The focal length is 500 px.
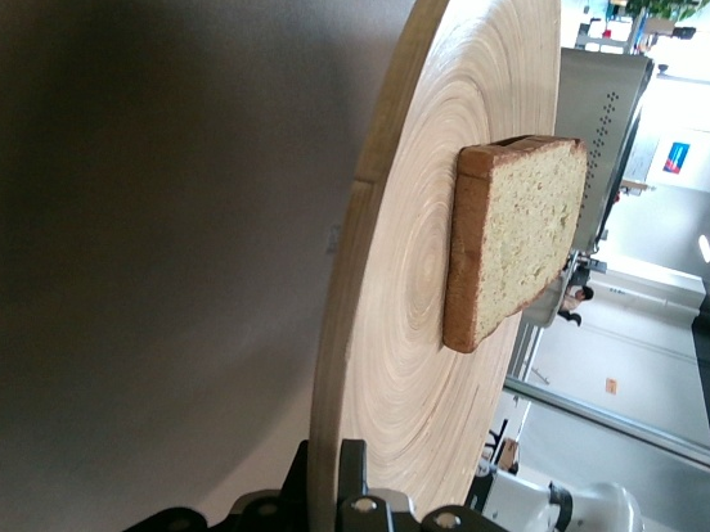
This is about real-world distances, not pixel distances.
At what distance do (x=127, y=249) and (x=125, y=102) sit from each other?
0.196ft

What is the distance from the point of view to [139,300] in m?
0.225

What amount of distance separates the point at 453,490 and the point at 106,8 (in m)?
0.297

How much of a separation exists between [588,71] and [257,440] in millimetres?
540

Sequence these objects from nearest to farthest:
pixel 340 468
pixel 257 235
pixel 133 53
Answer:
pixel 340 468, pixel 133 53, pixel 257 235

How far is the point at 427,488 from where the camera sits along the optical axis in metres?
0.260

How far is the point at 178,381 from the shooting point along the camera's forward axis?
26.4 centimetres

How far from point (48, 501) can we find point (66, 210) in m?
0.127

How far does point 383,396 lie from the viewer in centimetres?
18.9

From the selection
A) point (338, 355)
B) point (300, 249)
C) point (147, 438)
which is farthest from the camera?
point (300, 249)

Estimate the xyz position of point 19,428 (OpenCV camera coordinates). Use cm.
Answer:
(-12.8, 6.2, 18.9)

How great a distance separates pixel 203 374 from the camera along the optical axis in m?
0.282

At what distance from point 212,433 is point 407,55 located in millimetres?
263

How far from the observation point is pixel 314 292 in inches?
14.70

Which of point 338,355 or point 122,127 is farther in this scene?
point 122,127

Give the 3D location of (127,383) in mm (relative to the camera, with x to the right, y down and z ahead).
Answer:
(-106, 55, 231)

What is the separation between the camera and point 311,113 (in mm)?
303

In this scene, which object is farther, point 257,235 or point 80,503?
point 257,235

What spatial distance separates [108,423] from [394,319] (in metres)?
0.146

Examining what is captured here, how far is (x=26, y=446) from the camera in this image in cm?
19.3

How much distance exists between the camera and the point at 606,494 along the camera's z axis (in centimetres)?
80.5

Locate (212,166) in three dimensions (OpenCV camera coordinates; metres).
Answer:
(-0.068, -0.048, 0.242)

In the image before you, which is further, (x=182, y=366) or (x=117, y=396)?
(x=182, y=366)
